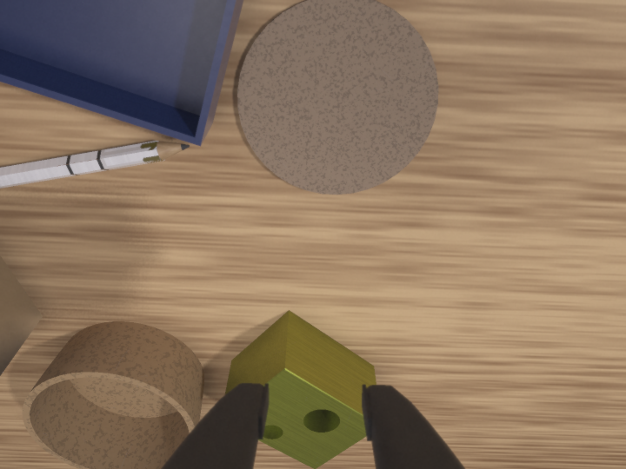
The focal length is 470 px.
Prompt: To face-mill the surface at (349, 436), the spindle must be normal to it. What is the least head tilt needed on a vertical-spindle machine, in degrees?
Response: 0°.

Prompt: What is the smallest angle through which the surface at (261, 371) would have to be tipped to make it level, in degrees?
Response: 90°.

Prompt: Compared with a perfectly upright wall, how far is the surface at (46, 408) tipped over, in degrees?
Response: 4°.

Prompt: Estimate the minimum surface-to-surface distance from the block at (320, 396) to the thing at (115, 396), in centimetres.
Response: 1.7 cm.

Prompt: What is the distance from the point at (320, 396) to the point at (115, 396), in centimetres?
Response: 15.4 cm.

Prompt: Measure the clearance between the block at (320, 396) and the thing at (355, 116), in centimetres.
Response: 8.2 cm.

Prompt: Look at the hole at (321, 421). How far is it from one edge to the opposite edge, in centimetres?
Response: 2.1 cm.

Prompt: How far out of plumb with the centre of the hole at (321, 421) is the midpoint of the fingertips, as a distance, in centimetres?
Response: 13.5 cm.

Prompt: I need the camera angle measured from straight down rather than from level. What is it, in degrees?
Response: 33°.

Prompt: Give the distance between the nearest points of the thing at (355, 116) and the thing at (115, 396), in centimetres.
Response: 13.0 cm.

